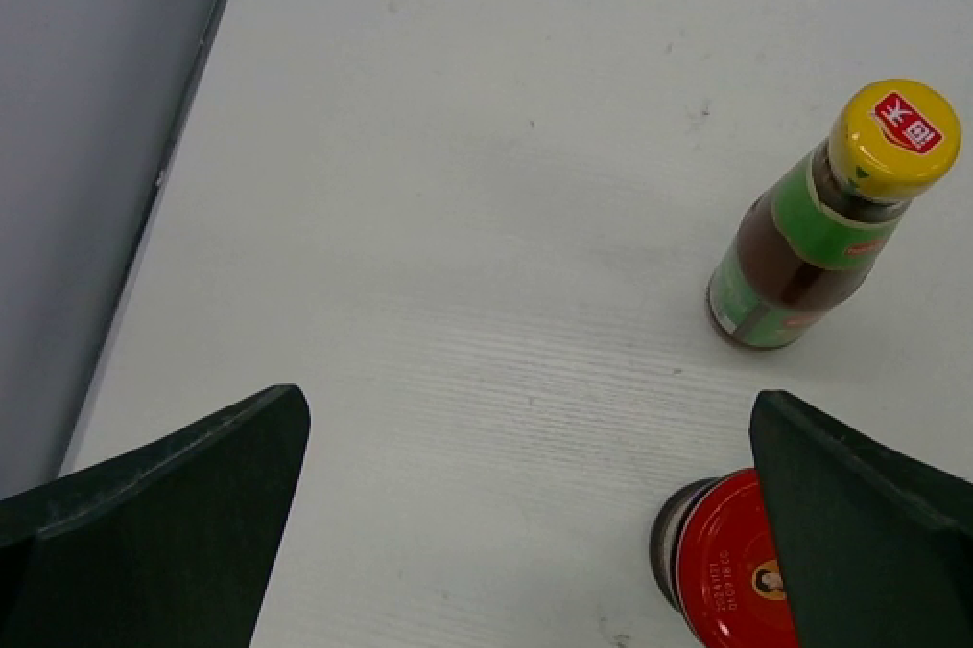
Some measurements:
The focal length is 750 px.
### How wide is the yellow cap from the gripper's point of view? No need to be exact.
3 cm

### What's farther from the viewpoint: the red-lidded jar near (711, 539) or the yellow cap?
The red-lidded jar

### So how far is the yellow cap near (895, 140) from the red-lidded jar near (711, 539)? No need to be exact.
13 cm

